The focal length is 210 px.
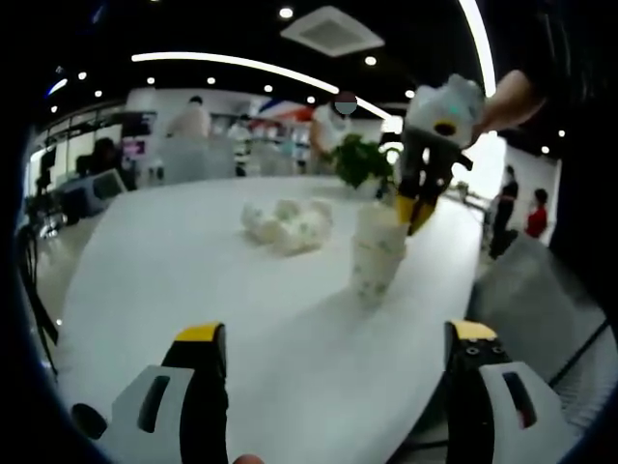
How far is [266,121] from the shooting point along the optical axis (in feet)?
14.866

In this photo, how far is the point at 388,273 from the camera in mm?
245

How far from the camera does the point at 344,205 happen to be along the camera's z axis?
798 millimetres

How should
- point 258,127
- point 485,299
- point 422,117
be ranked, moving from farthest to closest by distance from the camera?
point 258,127 → point 485,299 → point 422,117

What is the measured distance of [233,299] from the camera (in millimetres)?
242

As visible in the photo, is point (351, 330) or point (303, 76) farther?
point (303, 76)

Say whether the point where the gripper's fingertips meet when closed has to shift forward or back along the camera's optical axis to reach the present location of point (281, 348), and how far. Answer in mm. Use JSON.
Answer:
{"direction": "forward", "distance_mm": 65}

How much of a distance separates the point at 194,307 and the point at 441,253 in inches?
21.54

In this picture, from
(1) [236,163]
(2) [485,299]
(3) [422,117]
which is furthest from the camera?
(1) [236,163]

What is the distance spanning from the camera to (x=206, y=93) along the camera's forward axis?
3.297m

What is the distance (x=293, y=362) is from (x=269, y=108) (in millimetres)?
5740

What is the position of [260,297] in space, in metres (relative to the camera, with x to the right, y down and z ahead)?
(-0.091, 0.080, 0.257)

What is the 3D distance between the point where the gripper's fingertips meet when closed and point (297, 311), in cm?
13.4

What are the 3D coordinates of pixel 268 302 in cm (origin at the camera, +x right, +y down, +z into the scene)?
(-7.7, 8.4, 25.1)

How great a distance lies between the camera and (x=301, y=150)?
16.541ft

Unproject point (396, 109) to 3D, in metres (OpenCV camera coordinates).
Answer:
(1.823, -3.420, 4.529)

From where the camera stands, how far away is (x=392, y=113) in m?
4.776

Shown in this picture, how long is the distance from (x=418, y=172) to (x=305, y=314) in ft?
0.724

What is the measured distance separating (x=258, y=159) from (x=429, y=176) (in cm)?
266.5

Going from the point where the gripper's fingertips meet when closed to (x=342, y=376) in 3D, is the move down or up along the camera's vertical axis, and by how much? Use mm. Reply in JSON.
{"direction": "down", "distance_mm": 84}

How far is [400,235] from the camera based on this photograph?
0.223 m

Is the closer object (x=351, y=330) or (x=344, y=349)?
(x=344, y=349)

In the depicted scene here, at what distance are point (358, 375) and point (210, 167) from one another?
117.0 cm

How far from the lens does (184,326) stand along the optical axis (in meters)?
0.178

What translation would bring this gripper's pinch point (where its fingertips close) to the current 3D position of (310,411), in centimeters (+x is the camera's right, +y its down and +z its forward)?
(-1.3, 9.6, 0.4)

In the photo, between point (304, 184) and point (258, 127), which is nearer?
point (304, 184)

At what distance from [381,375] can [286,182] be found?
1.105m
